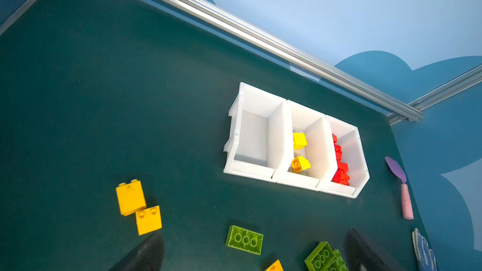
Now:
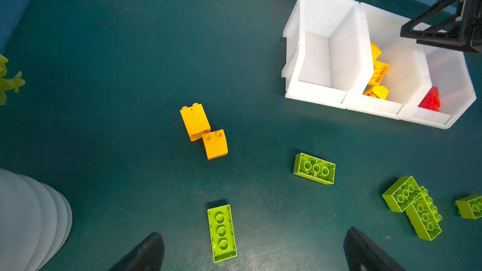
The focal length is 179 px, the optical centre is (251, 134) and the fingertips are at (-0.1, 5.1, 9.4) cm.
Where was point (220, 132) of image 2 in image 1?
[155, 209]
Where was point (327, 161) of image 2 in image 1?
[256, 232]
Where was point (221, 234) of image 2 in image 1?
out of view
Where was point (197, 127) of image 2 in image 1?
[131, 205]
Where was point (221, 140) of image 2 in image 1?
[155, 217]
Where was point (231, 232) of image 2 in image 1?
out of view
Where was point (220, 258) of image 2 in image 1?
out of view
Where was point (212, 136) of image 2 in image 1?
[147, 213]
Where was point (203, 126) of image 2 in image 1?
[138, 204]
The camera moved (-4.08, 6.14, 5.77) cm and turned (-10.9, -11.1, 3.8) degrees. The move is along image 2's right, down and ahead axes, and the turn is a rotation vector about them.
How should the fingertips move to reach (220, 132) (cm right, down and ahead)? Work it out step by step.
In image 1: (155, 209)
Lens distortion: small, but non-square pixels can throw off triangulation
Estimated depth: about 25.9 cm
Right of the camera = (x - centre x) * depth / focal length = (220 - 251) * 25.9 / 179 = -4.5 cm
Down from the camera = (y - centre y) * depth / focal length = (132 - 134) * 25.9 / 179 = -0.3 cm
Offset = (right, down, depth) - fingertips = (-4.5, -0.3, 25.9) - (-0.1, 5.1, 9.4) = (-4.4, -5.4, 16.5) cm
Is that point where the fingertips would close? no
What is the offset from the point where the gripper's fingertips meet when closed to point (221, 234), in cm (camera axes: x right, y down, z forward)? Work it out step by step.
In image 1: out of view, so can't triangulate
Estimated depth: about 24.6 cm
Right of the camera: about -4.1 cm
Down from the camera: about 12.6 cm
Offset = (right, down, depth) - fingertips = (-4.1, 12.6, 24.6) - (-0.1, 5.1, 9.4) = (-4.0, 7.5, 15.2) cm
Is that point where the fingertips would close? no
